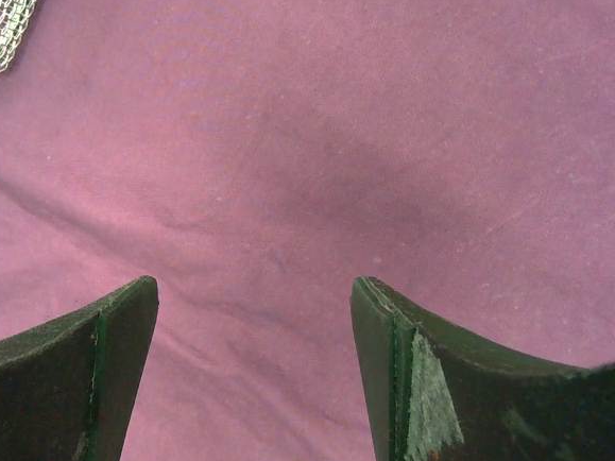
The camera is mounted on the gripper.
remaining stroke from fingertips to the large purple cloth near (257, 142) (centimeters) ... 11.1
